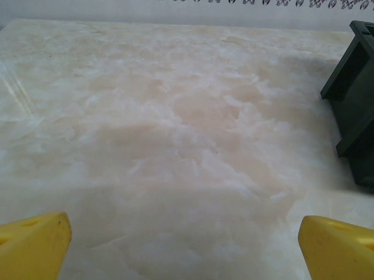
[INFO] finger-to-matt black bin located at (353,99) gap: 22.4 cm
